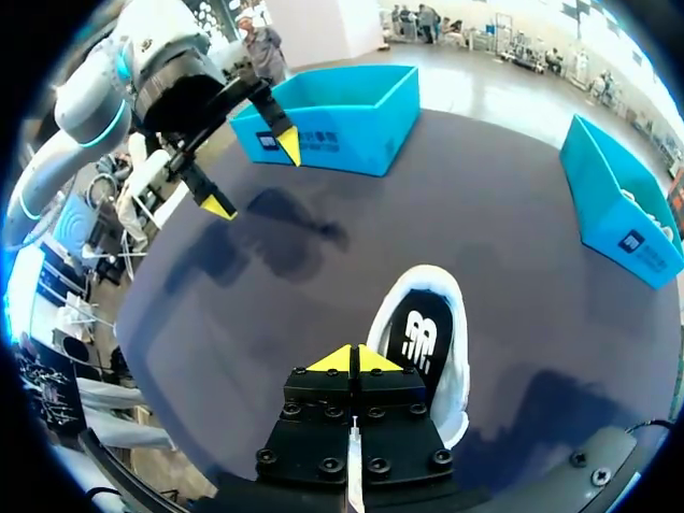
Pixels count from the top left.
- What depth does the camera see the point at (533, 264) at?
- Somewhere near 25.1 cm.
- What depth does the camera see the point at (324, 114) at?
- Somewhere near 32.1 cm.
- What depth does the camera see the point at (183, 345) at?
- Somewhere near 32.4 cm.
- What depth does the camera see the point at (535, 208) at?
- Somewhere near 29.1 cm.
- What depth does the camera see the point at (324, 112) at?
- Somewhere near 31.6 cm.
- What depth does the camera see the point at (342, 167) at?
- Somewhere near 41.9 cm.
